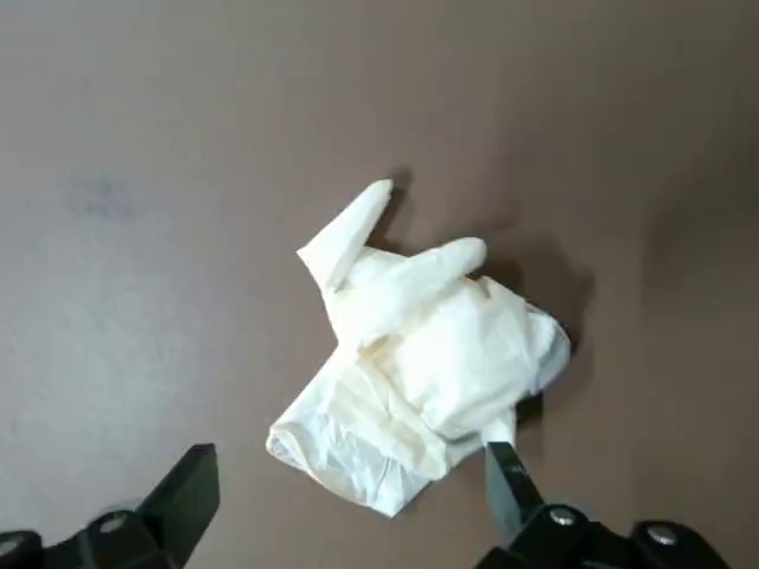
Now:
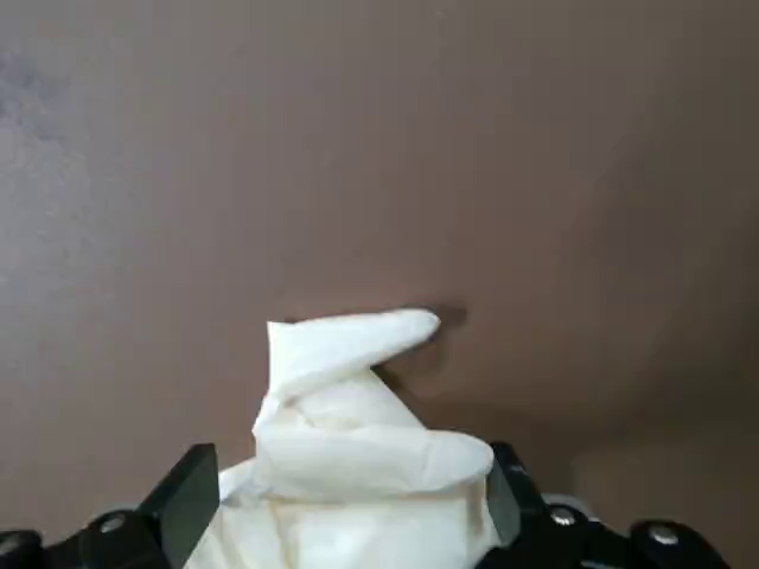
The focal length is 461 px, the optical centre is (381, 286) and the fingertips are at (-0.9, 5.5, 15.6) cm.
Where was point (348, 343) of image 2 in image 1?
[346, 227]
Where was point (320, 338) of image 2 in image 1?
[329, 234]
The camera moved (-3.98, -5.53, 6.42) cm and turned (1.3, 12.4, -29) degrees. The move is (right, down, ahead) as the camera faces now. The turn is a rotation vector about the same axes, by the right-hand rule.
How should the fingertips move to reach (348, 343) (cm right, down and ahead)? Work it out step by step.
Match in image 1: (346, 227)
Lens distortion: small
Corrected for the turn = (346, 227) rotated by (-1.3, -12.4, 29) degrees = (279, 200)
Parallax in y = 200 - 343 = -143 px
Pixels from centre = 200 - 286 = -86 px
Depth = (focal length * move down - pixels from centre * move ahead) / parallax = (461 * (-5.53) - (-86) * 6.42) / (-143) = (-2549.33 - (-552.12)) / (-143) = -1997.21 / (-143) = 14.0 cm
Right of the camera = (x - centre x) * depth / focal length = (348 - 381) * 14.0 / 461 = -1.0 cm
Down from the camera = (y - centre y) * depth / focal length = (343 - 286) * 14.0 / 461 = 1.7 cm
Offset = (right, down, depth) - fingertips = (-1.0, 1.7, 14.0) - (-0.9, 5.5, 15.6) = (-0.1, -3.8, -1.6) cm
Between the fingers? no
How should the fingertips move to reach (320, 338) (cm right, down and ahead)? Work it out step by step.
Match in image 1: (329, 234)
Lens distortion: small
Corrected for the turn = (329, 234) rotated by (-1.3, -12.4, 29) degrees = (260, 197)
Parallax in y = 197 - 338 = -141 px
Pixels from centre = 197 - 286 = -89 px
Depth = (focal length * move down - pixels from centre * move ahead) / parallax = (461 * (-5.53) - (-89) * 6.42) / (-141) = (-2549.33 - (-571.38)) / (-141) = -1977.95 / (-141) = 14.0 cm
Right of the camera = (x - centre x) * depth / focal length = (320 - 381) * 14.0 / 461 = -1.9 cm
Down from the camera = (y - centre y) * depth / focal length = (338 - 286) * 14.0 / 461 = 1.6 cm
Offset = (right, down, depth) - fingertips = (-1.9, 1.6, 14.0) - (-0.9, 5.5, 15.6) = (-1.0, -3.9, -1.6) cm
Between the fingers? no
